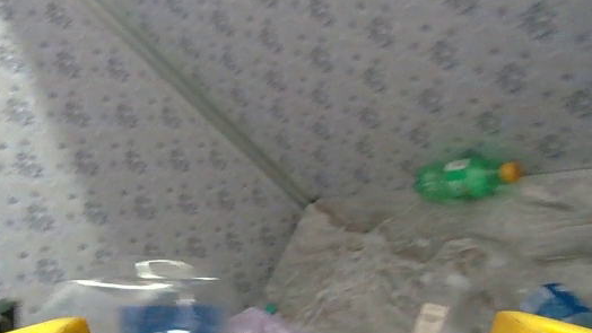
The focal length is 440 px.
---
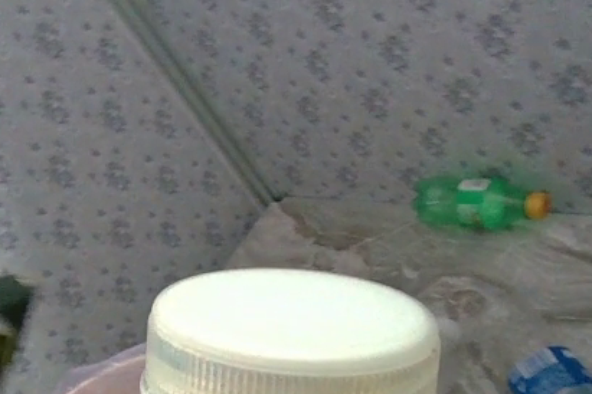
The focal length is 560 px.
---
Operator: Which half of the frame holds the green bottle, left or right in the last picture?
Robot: Right.
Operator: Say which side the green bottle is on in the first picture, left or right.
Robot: Right.
